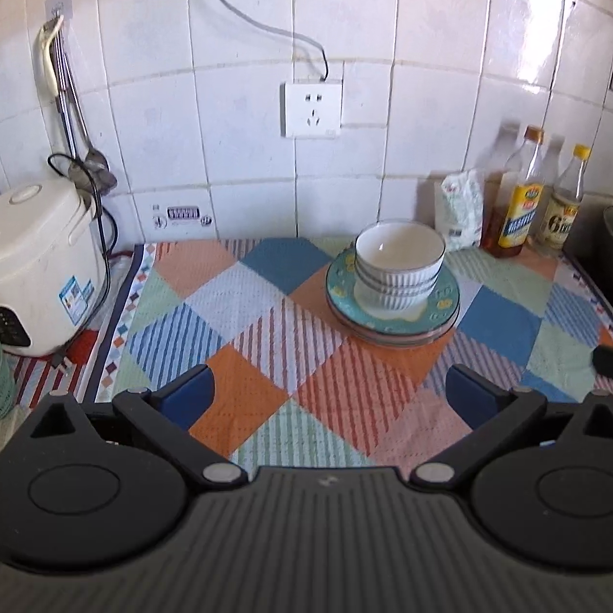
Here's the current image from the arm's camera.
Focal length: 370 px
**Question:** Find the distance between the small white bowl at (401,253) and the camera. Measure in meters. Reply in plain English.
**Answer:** The distance from the camera to the small white bowl at (401,253) is 0.496 m.

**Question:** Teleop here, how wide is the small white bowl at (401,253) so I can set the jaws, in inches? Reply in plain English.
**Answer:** The small white bowl at (401,253) measures 4.6 in across.

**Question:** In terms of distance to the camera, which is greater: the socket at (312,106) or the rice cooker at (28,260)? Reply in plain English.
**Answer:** Of the socket at (312,106) and the rice cooker at (28,260), the one farther from the camera is the socket.

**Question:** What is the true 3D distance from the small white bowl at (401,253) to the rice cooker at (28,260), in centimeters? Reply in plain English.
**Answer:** Taking depth into account, the small white bowl at (401,253) and the rice cooker at (28,260) are 51.3 cm apart.

